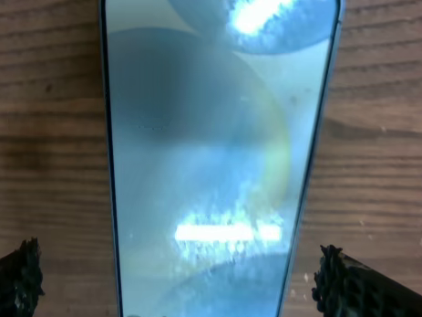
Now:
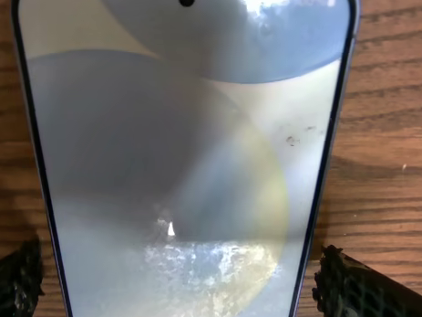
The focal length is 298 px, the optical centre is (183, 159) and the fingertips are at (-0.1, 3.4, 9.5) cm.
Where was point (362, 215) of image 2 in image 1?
[350, 169]
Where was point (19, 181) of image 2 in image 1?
[86, 129]
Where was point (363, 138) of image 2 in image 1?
[350, 104]
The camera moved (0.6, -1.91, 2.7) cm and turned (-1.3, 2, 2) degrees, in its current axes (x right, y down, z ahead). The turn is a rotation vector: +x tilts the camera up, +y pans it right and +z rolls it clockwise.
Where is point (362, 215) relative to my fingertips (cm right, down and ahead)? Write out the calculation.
Match in image 1: (350, 169)
Lens distortion: small
Corrected for the turn = (350, 169) rotated by (1.3, -2, -2) degrees = (337, 157)
Disparity in y = 157 - 215 = -58 px
Pixels from centre = 157 - 159 = -2 px
Depth = (focal length * move down - pixels from centre * move ahead) / disparity = (298 * (-1.91) - (-2) * 2.7) / (-58) = (-569.18 - (-5.4)) / (-58) = -563.78 / (-58) = 9.7 cm
Right of the camera = (x - centre x) * depth / focal length = (362 - 183) * 9.7 / 298 = 5.8 cm
Down from the camera = (y - centre y) * depth / focal length = (215 - 159) * 9.7 / 298 = 1.8 cm
From the fingertips = (right, down, depth) - fingertips = (5.8, 1.8, 9.7) - (-0.1, 3.4, 9.5) = (5.9, -1.6, 0.2) cm
Is that point where the fingertips would close? no
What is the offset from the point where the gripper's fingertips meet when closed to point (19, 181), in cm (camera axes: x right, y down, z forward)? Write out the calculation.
Match in image 1: (86, 129)
Lens distortion: small
Corrected for the turn = (86, 129) rotated by (1.3, -2, -2) degrees = (73, 125)
Disparity in y = 125 - 181 = -56 px
Pixels from centre = 125 - 159 = -34 px
Depth = (focal length * move down - pixels from centre * move ahead) / disparity = (298 * (-1.91) - (-34) * 2.7) / (-56) = (-569.18 - (-91.8)) / (-56) = -477.38 / (-56) = 8.5 cm
Right of the camera = (x - centre x) * depth / focal length = (19 - 183) * 8.5 / 298 = -4.7 cm
Down from the camera = (y - centre y) * depth / focal length = (181 - 159) * 8.5 / 298 = 0.6 cm
From the fingertips = (right, down, depth) - fingertips = (-4.7, 0.6, 8.5) - (-0.1, 3.4, 9.5) = (-4.6, -2.8, -1.0) cm
Is that point where the fingertips would close? no
